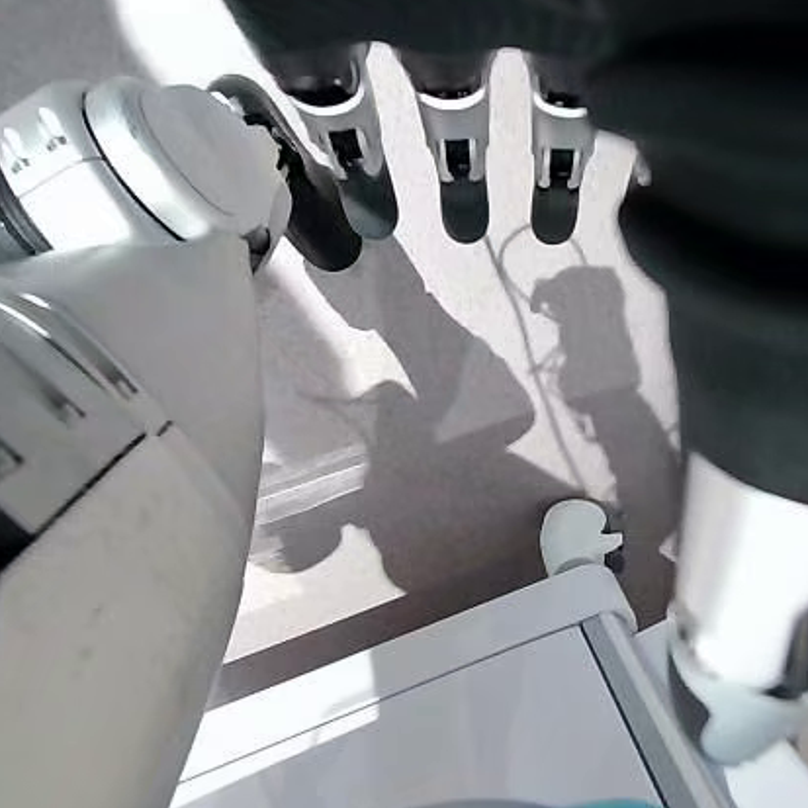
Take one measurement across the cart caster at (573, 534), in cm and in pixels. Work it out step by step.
True span: about 9.0 cm
Edge pixels: (541, 541), (606, 528)
Span in the image = sqrt((606 - 541)^2 + (541 - 528)^2) = 66 px
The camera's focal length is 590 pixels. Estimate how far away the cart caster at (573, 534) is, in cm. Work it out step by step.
Distance from the camera = focal length * true span / span in the image = 590 * 9.0 / 66 = 80.5 cm
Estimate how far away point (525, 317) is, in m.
0.717
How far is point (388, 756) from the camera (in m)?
0.569
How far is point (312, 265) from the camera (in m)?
0.655
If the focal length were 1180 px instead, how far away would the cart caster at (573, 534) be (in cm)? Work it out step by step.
Distance from the camera = focal length * true span / span in the image = 1180 * 9.0 / 66 = 160.9 cm
